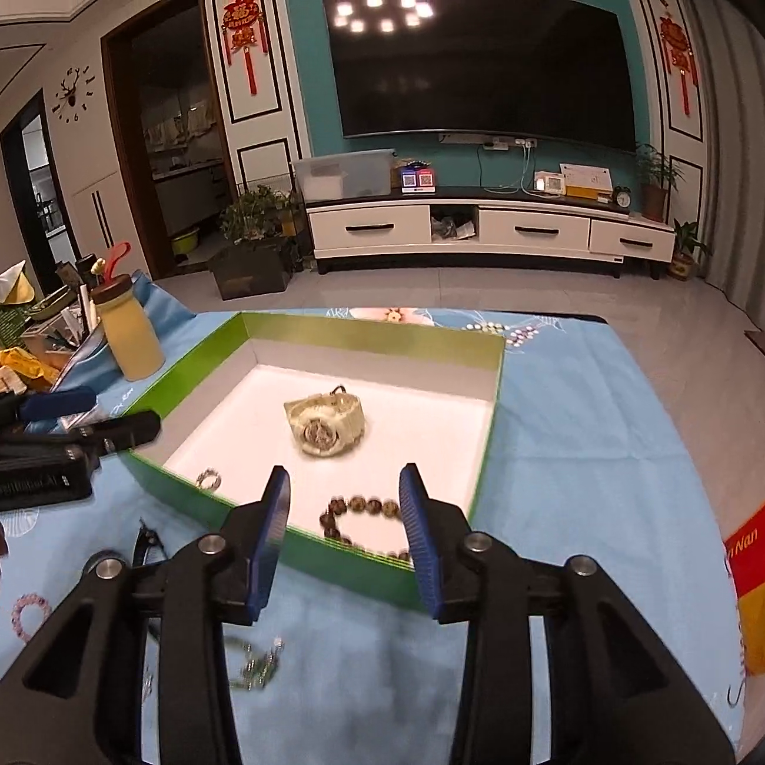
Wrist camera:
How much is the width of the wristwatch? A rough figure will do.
Roughly 6 centimeters
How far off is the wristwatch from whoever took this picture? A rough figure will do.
Roughly 28 centimeters
